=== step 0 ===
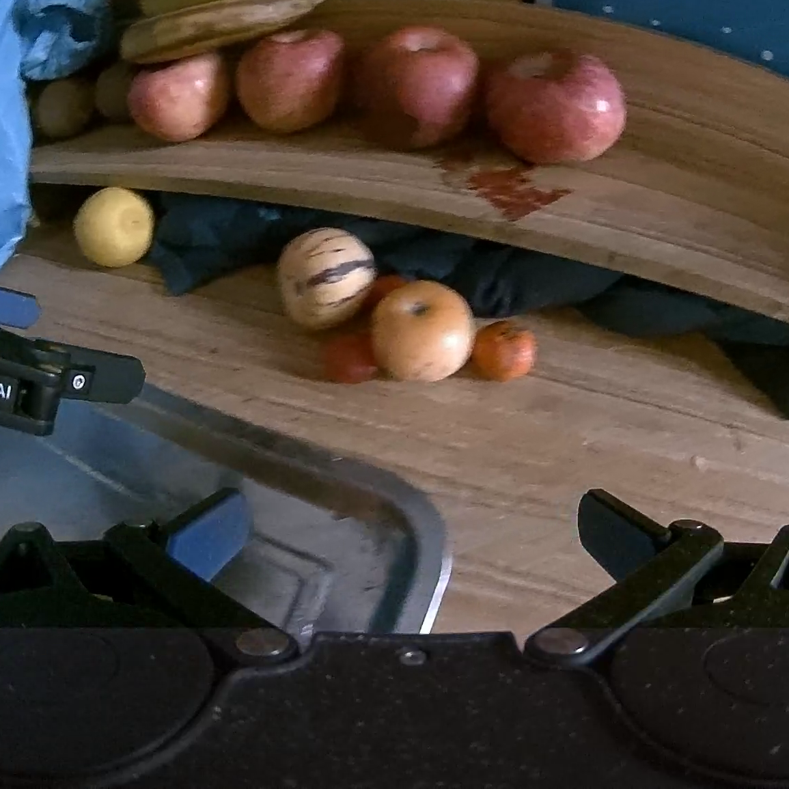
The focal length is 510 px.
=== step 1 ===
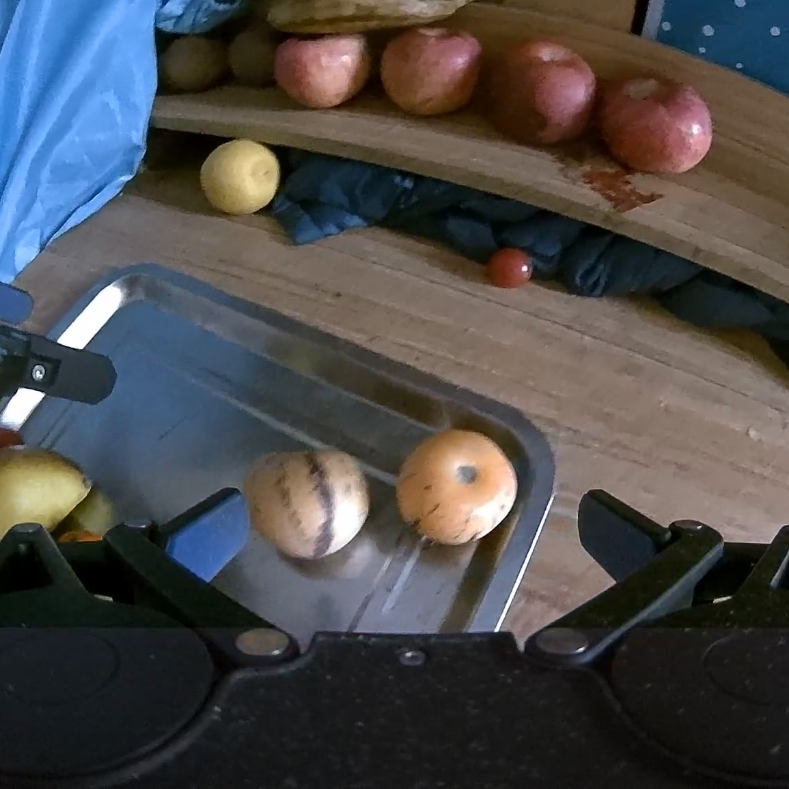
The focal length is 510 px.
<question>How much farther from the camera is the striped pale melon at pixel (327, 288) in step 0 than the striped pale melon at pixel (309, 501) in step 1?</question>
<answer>52 millimeters</answer>
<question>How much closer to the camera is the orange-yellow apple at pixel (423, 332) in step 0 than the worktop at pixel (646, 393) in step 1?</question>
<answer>41 millimeters</answer>
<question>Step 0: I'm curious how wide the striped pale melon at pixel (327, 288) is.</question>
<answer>53 millimeters</answer>
